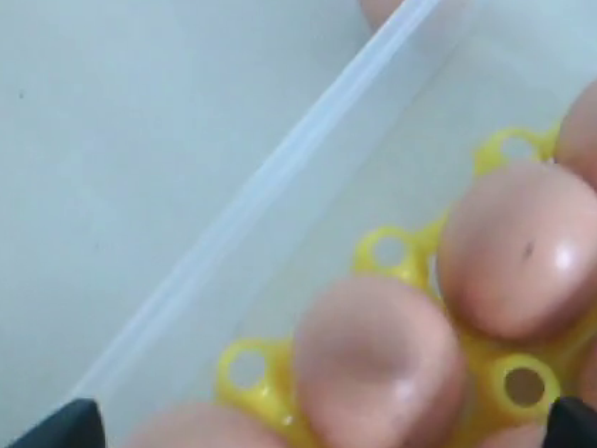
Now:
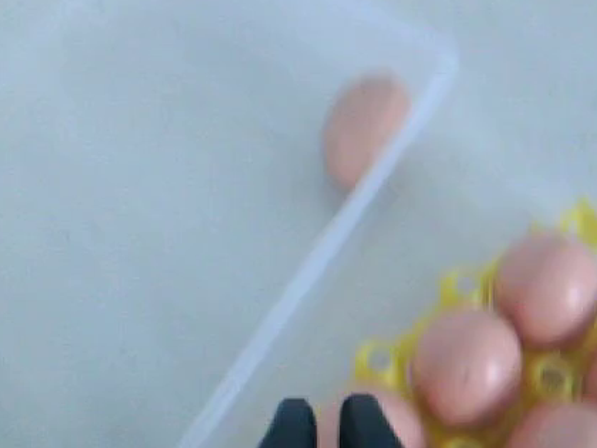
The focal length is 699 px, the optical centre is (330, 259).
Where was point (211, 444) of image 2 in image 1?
[165, 368]
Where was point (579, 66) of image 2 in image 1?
out of view
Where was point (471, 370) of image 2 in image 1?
[533, 245]
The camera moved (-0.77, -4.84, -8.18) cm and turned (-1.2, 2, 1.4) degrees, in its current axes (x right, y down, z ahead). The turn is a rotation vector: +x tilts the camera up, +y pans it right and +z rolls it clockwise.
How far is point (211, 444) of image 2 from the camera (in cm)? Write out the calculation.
Same point in image 1: (165, 368)
Lens distortion: small
Without the rotation = (165, 368) rotated by (1.2, -2, -1.4) degrees = (142, 358)
Shift in y = 358 - 444 = -86 px
Pixels from centre = 358 - 259 = 99 px
Depth = (focal length * move down - pixels from centre * move ahead) / shift = (699 * (-4.84) - 99 * (-8.18)) / (-86) = (-3383.16 - (-809.82)) / (-86) = -2573.34 / (-86) = 29.9 cm
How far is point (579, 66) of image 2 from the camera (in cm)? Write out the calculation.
Same point in image 1: out of view, so can't triangulate
Depth ~ 37.8 cm
